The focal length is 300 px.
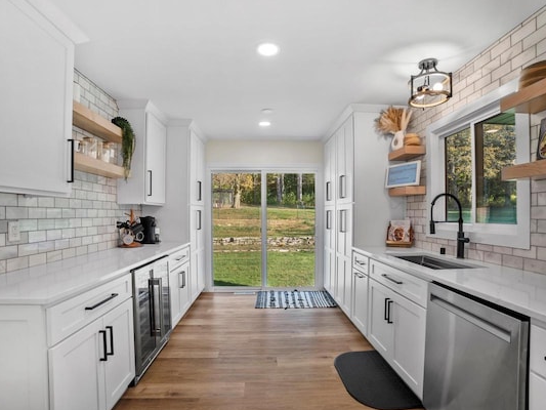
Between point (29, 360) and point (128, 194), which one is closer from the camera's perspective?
point (29, 360)

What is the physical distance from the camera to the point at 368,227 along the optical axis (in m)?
3.28

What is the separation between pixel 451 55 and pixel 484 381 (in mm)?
2206

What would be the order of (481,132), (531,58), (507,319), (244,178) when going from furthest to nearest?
(244,178)
(481,132)
(531,58)
(507,319)

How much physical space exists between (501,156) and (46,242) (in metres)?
3.34

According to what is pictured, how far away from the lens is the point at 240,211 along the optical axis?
16.0 feet

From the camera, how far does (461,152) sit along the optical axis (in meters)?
2.61

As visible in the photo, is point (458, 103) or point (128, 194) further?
point (128, 194)

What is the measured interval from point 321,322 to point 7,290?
2.89 metres

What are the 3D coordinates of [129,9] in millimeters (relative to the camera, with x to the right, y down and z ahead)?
(-846, -1148, 1759)

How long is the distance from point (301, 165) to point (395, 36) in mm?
2852

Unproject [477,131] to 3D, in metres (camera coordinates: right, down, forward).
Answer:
(1.63, -0.58, 2.41)

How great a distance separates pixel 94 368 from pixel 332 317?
8.66 feet

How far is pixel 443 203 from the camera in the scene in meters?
2.82

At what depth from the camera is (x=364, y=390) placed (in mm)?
2160

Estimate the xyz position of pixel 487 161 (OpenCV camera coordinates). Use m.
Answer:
(1.66, -0.34, 2.35)

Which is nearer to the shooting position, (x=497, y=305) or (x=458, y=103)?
(x=497, y=305)

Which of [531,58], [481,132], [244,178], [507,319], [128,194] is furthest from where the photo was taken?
[244,178]

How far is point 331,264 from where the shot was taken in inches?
169

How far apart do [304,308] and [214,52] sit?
3.13 meters

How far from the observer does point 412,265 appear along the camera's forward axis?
2070 mm

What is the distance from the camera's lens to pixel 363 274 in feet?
9.52

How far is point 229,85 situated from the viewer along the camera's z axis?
9.24ft
